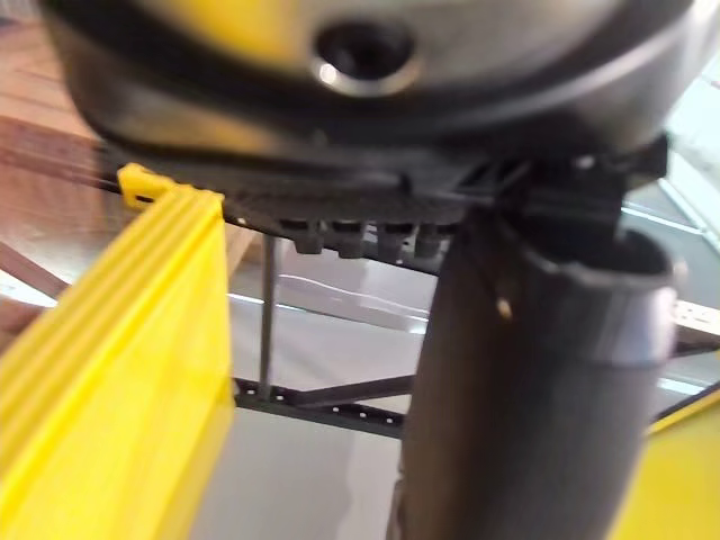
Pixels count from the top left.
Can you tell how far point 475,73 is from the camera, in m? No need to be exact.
0.04 m
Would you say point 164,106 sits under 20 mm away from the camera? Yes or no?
no
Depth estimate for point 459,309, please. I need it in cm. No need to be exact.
6 cm
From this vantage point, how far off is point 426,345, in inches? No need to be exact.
3 in
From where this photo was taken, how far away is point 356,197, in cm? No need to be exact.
6 cm
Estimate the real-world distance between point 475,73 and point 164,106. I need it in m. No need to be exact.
0.04 m
